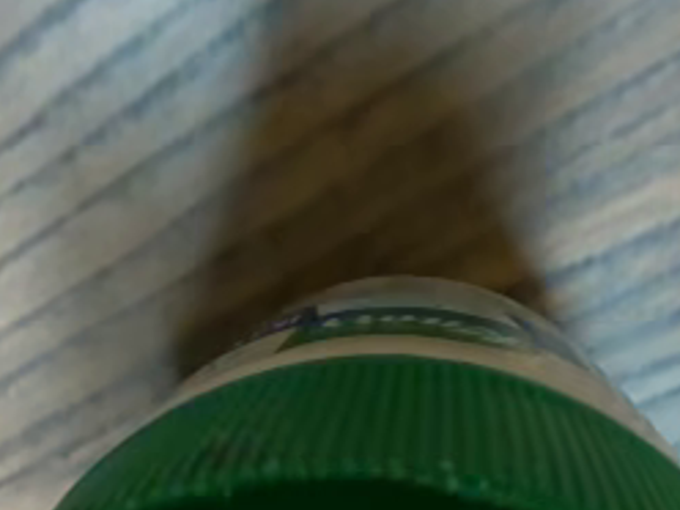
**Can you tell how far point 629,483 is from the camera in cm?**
Approx. 6 cm

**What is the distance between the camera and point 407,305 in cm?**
Approx. 11 cm

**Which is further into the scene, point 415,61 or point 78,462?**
Point 78,462

